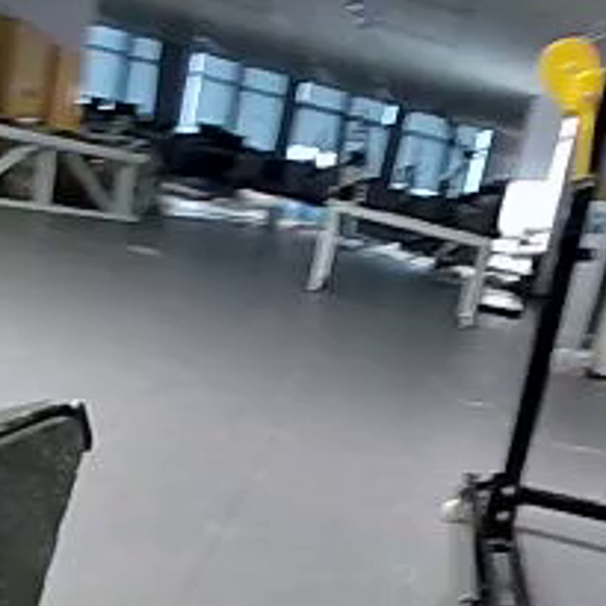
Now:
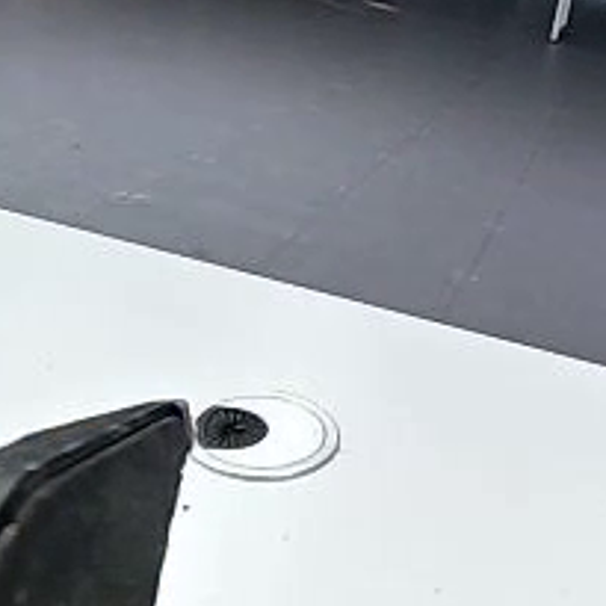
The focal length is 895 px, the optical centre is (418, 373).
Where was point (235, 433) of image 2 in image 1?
out of view
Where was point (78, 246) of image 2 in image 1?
out of view
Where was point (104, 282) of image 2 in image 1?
out of view
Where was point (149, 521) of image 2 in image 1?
on the gripper
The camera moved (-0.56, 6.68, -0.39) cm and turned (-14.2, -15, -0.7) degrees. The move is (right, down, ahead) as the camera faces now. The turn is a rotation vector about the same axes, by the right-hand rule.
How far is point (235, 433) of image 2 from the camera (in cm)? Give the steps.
Match in image 1: out of view, so can't triangulate
Estimated depth ~ 34.4 cm
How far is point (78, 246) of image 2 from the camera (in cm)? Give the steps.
Match in image 1: out of view, so can't triangulate
Estimated depth ~ 46.6 cm
